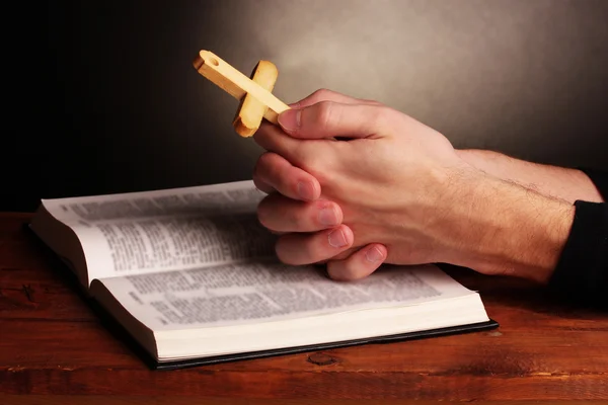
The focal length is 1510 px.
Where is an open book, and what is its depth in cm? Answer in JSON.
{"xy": [233, 278], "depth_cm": 81.9}
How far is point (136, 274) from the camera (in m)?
0.820
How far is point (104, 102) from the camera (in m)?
1.108
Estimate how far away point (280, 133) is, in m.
0.807
